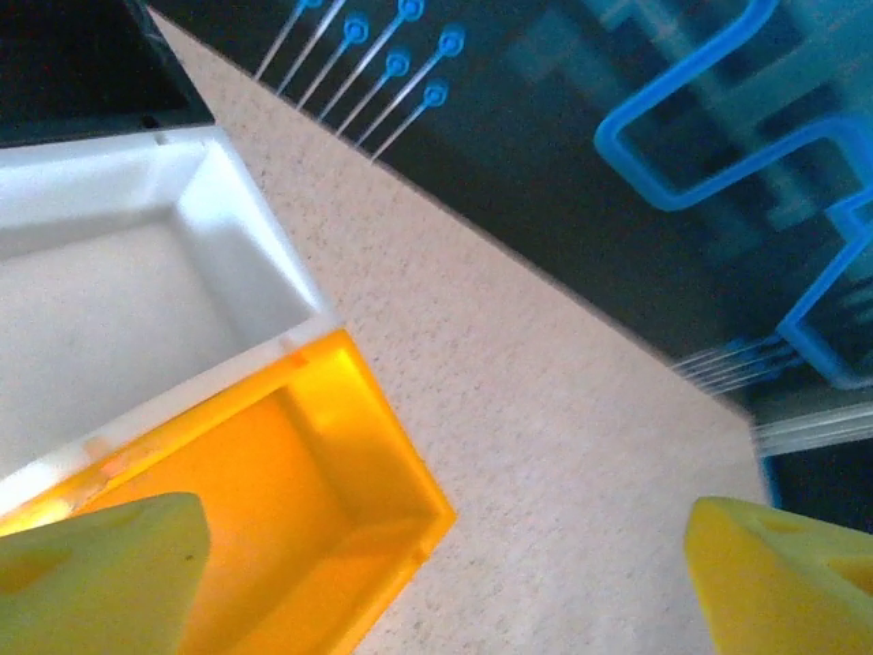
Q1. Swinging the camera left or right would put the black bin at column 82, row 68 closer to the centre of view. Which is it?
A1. left

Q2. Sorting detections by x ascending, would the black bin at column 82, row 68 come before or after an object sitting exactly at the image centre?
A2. before

